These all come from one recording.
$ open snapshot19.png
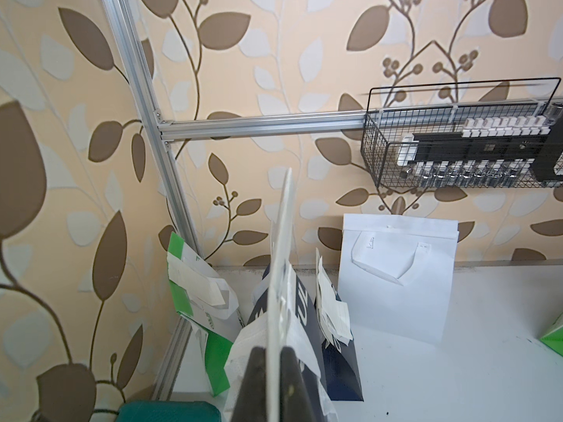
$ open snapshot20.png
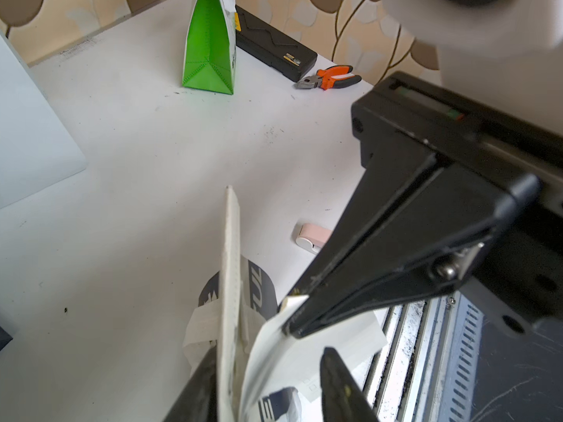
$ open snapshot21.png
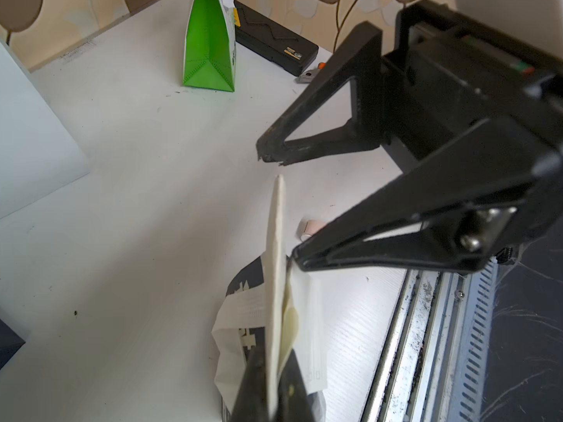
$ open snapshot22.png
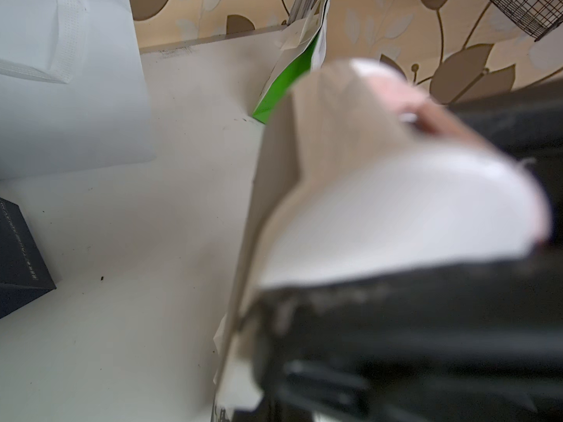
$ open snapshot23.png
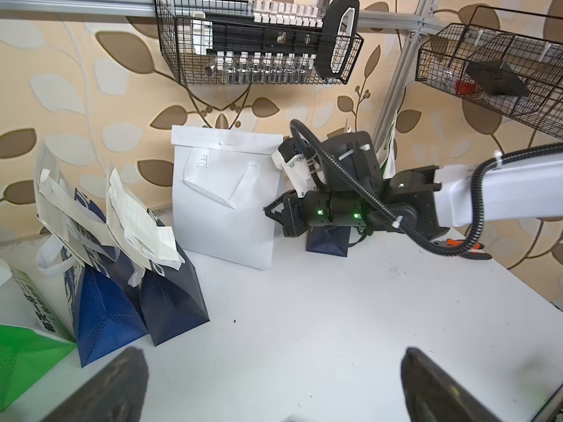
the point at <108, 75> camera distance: 49.2 cm.
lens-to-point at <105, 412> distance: 7.2 cm.
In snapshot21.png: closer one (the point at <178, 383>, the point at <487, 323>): The point at <178, 383>.
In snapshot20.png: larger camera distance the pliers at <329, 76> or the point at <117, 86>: The pliers at <329, 76>.
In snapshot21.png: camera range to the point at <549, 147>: 8.2 cm.
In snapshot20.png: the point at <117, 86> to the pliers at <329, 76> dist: 41.0 cm.
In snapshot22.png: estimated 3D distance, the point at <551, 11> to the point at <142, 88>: 61.6 cm.
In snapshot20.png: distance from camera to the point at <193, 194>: 38.9 cm.
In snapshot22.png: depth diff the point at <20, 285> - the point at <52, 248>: -7.4 cm.
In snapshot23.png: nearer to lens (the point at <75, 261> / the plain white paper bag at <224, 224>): The point at <75, 261>.
